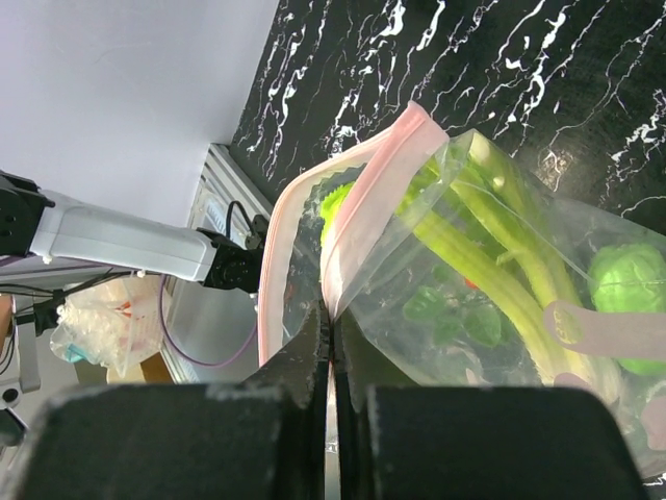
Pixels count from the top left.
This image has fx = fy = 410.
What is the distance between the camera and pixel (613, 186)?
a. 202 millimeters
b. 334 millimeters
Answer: b
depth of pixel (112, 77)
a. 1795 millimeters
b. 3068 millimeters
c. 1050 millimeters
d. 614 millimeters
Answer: d
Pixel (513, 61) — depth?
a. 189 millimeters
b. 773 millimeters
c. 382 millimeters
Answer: c
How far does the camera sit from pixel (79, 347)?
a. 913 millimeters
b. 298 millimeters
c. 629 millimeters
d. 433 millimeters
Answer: a
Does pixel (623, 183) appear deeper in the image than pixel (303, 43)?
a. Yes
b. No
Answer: b
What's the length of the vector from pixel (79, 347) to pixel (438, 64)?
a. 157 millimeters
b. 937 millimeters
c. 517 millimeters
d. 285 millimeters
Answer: b
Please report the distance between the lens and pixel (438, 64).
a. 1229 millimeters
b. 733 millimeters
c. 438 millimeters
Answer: c
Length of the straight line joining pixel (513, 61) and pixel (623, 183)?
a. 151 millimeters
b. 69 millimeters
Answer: a
